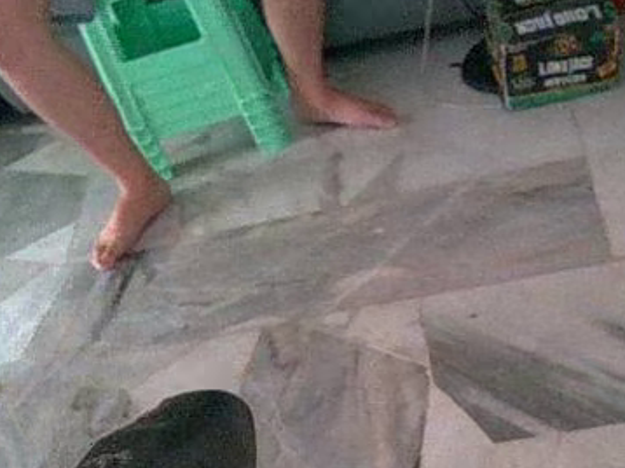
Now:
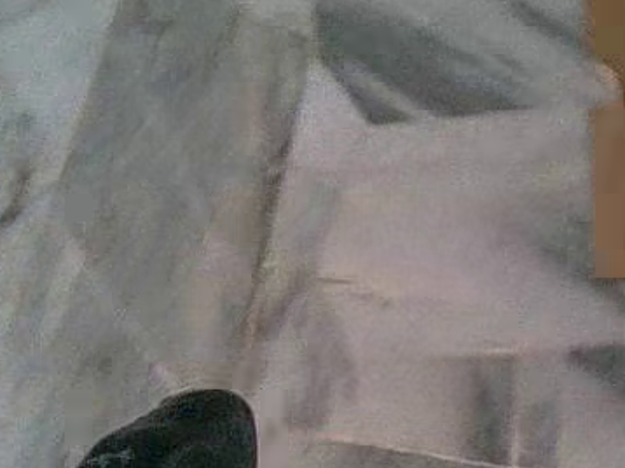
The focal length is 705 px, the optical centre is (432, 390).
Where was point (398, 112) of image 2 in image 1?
[520, 429]
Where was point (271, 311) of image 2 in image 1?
out of view
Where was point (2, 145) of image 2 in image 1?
out of view
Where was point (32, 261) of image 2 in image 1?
out of view
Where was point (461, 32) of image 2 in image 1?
[567, 353]
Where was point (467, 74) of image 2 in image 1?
[579, 390]
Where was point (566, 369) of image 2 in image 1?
out of view
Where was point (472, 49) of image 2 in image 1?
[580, 368]
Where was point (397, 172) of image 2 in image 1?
out of view
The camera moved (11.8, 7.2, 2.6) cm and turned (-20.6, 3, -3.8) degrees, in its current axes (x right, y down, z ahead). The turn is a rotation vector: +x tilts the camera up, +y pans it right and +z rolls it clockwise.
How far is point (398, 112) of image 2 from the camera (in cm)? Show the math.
Same point in image 1: (520, 429)
Lens distortion: small
Corrected for the turn = (520, 429) rotated by (20.6, -3, 3.8) degrees = (491, 174)
Parallax in x = 491 − 398 = 93 px
Pixels from centre = 491 − 432 = 59 px
Depth = (focal length × move right − pixels from centre × move ahead) ÷ parallax = (705 × 11.8 − 59 × 2.6) ÷ 93 = (8319 − 153.4) ÷ 93 = 8165.6 ÷ 93 = 87.8 cm
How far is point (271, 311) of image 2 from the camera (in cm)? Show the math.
Same point in image 1: out of view, so can't triangulate
Estimated depth ≈ 80.7 cm
